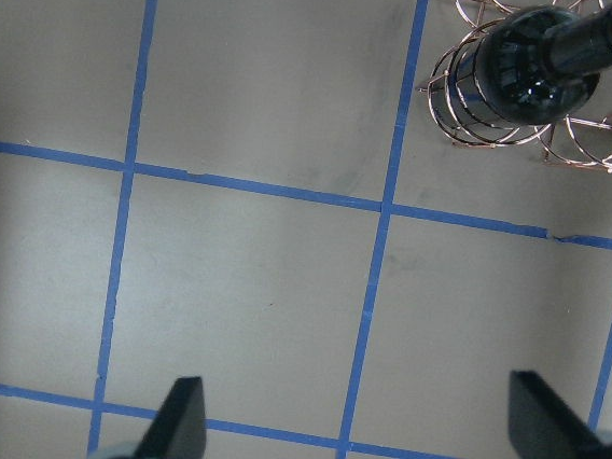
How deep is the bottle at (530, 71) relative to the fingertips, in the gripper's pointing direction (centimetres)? 13.5 cm.
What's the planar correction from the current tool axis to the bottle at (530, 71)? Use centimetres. 11.0 cm to the right, 12.0 cm up.
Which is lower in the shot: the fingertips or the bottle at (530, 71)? The fingertips.
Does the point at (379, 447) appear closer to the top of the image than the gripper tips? No.
